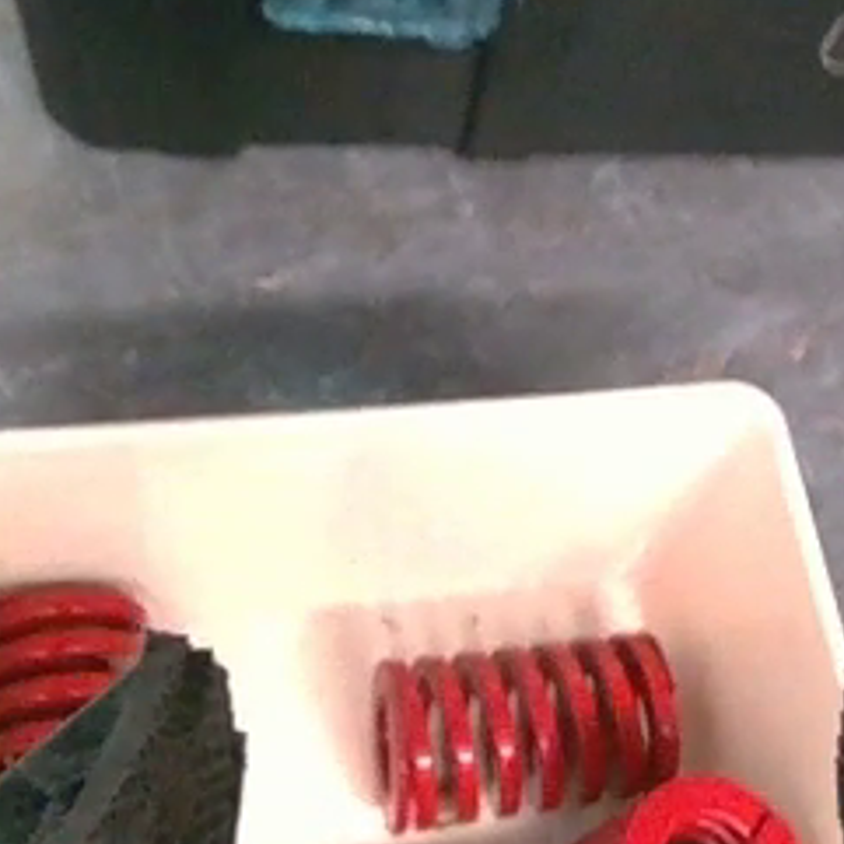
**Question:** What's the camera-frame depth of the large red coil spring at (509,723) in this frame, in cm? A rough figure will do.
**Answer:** 24 cm

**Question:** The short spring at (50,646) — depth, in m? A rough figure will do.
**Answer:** 0.23 m

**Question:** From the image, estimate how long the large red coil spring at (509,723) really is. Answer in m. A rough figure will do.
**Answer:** 0.05 m

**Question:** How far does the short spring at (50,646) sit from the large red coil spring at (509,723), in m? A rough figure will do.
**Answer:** 0.08 m

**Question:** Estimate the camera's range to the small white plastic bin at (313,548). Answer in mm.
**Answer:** 249 mm

